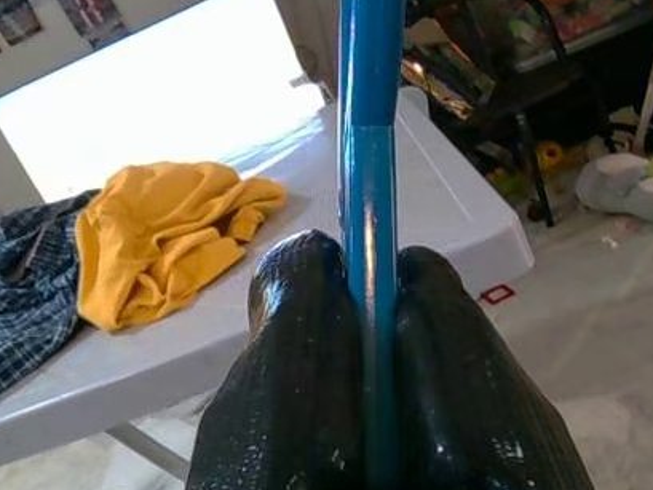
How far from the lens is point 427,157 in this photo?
682 millimetres

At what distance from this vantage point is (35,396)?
1.757 ft

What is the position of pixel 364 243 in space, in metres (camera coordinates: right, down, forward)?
(0.005, 0.000, 0.087)

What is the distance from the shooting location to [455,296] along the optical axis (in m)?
0.089

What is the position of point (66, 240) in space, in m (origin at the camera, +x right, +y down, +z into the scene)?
(-0.286, -0.005, 0.697)

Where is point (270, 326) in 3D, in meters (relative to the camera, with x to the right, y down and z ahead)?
(-0.007, 0.010, 0.077)

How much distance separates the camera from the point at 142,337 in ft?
1.826

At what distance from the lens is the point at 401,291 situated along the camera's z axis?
8.5 centimetres

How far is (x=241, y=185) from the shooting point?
2.224ft

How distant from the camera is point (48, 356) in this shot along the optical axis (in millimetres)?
590

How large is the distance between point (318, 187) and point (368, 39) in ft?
2.037

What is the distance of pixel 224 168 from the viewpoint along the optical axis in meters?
0.694

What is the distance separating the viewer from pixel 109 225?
611 millimetres

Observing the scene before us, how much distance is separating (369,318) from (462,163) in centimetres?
57.2

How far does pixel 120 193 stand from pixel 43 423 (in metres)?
0.235

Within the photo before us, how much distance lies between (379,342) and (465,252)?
41.9 centimetres
